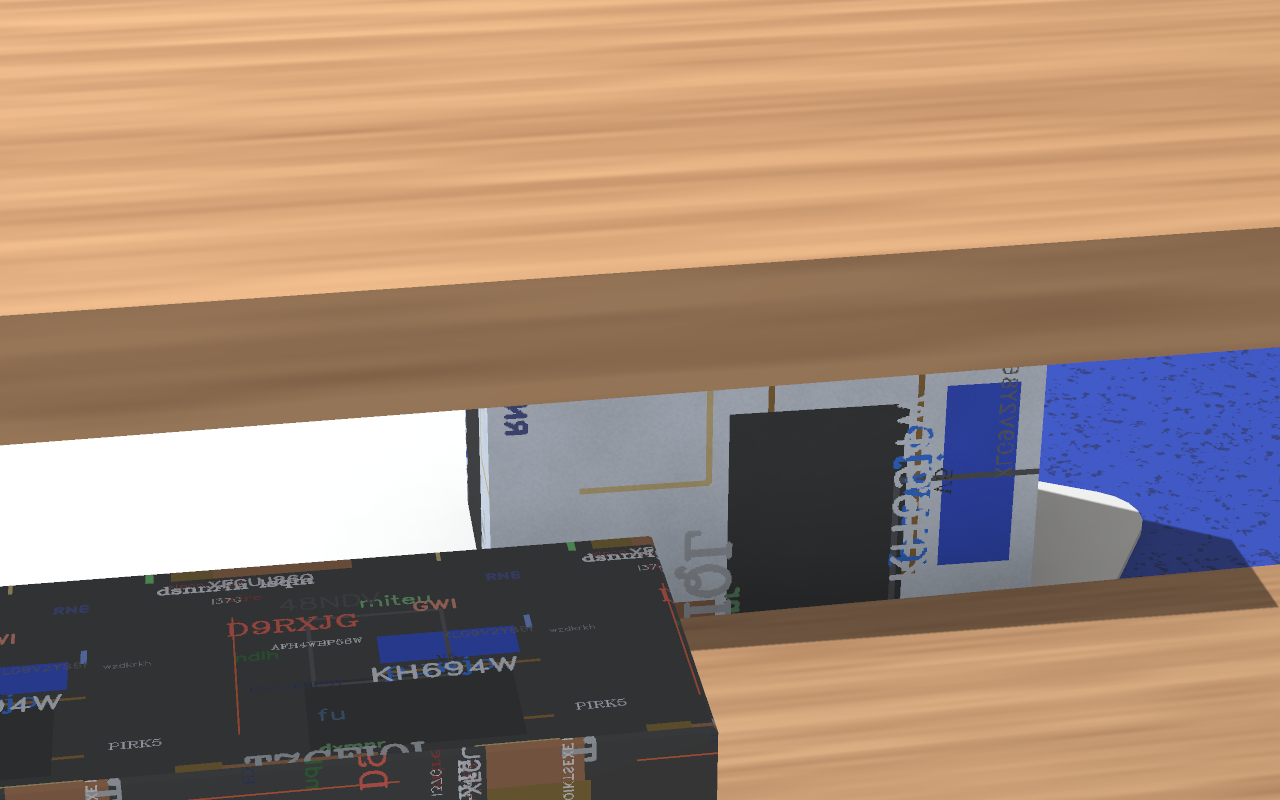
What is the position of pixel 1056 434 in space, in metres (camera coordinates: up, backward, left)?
(-0.009, -0.735, -0.111)

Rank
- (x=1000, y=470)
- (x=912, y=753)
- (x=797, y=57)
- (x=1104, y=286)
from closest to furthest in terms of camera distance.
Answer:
(x=1104, y=286) < (x=797, y=57) < (x=912, y=753) < (x=1000, y=470)

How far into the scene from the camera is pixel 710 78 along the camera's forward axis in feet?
1.204

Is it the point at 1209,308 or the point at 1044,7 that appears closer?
the point at 1209,308

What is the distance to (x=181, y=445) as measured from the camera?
724 millimetres

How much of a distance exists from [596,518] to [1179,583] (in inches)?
5.28

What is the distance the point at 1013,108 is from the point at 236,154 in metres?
0.100

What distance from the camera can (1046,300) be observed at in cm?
32.1

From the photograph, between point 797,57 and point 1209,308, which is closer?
point 1209,308

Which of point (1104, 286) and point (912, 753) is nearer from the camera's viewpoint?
point (1104, 286)

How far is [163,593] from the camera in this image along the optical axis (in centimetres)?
48.6

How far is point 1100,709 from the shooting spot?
58.3 centimetres

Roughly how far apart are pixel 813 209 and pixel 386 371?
0.181 feet

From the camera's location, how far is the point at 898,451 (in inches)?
24.83

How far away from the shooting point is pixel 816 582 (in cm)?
64.3

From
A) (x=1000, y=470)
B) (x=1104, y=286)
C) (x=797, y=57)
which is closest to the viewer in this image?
(x=1104, y=286)

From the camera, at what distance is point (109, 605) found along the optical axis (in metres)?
0.482

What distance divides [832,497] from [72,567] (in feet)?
0.608

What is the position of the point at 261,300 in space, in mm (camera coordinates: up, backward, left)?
(11, -303, 42)

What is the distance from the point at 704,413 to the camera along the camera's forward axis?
0.619 metres

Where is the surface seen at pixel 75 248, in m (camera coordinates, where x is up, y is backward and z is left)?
(0.017, -0.315, 0.065)

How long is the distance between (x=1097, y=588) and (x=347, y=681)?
0.227 m
